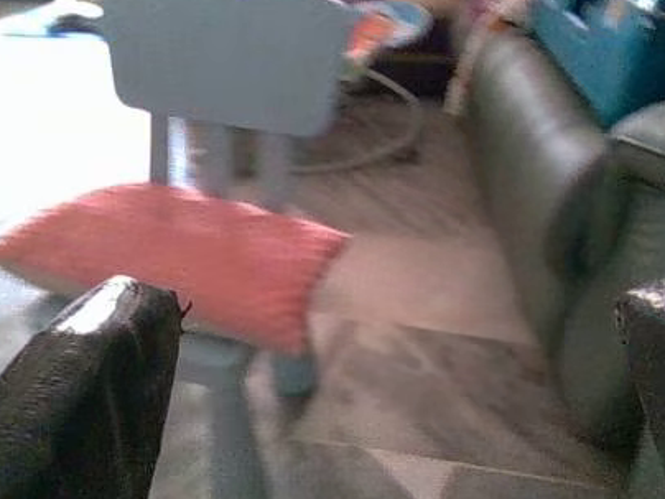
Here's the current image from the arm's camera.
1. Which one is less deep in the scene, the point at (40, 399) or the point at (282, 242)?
the point at (40, 399)
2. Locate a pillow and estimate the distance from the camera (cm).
(173, 246), 86.0 centimeters
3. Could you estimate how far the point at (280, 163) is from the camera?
about 94.8 centimeters
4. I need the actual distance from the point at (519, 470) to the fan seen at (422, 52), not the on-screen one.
The camera can't see the fan from here.
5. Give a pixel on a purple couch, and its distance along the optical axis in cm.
I don't see the purple couch anywhere in the frame.
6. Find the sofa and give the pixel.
(599, 200)
